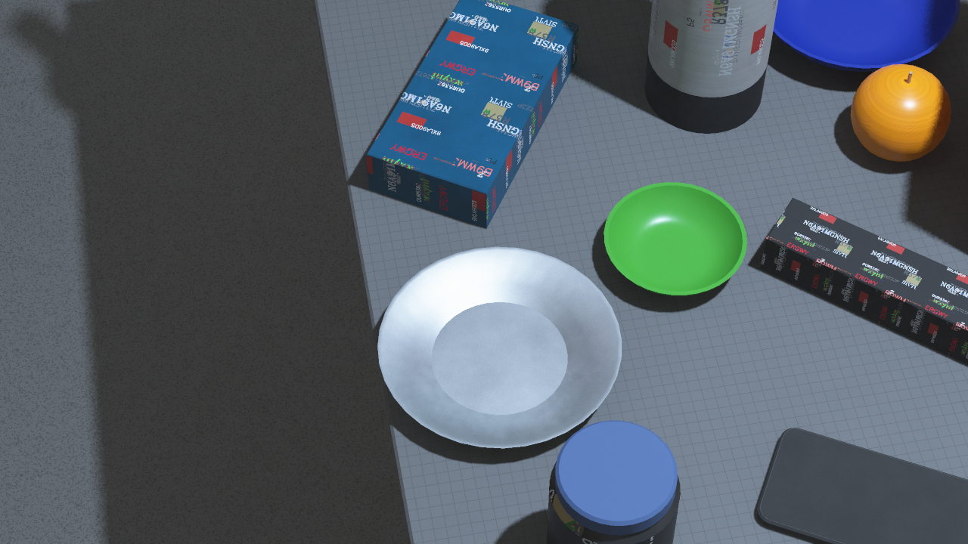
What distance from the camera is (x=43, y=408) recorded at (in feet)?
6.96

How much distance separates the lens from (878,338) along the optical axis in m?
1.31

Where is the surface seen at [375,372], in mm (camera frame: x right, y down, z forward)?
(-121, 112, 2148)

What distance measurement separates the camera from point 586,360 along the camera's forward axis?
1.29 metres

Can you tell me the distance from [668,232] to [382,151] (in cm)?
21.0

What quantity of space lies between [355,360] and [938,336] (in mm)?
979

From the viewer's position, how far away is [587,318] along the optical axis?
130.2 cm

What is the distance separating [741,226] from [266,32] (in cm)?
124.2

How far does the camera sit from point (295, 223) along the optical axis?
7.462ft

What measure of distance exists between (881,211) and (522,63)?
28.0 cm

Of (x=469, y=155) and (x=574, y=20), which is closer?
(x=469, y=155)

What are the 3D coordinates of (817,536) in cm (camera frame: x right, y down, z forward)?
(21.0, 16.6, 120.9)

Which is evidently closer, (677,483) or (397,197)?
(677,483)

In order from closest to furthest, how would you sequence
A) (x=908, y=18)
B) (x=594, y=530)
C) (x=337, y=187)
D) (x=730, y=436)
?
(x=594, y=530) < (x=730, y=436) < (x=908, y=18) < (x=337, y=187)

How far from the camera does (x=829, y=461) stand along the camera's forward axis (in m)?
1.24

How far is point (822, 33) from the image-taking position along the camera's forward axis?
147.2cm

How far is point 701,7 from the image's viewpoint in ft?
4.32
